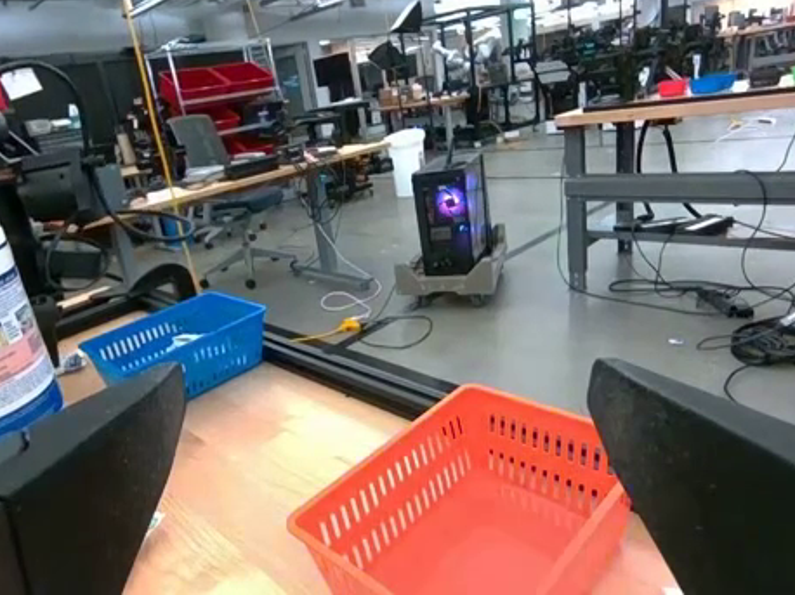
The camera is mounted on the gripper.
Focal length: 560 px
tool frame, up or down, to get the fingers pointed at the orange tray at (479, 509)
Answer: The gripper should go down.
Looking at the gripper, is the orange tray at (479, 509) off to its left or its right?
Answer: right
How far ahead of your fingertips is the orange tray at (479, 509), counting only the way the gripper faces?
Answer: 16.7 cm or so.
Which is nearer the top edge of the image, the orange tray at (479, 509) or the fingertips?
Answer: The fingertips are closer to the top edge than the orange tray at (479, 509).
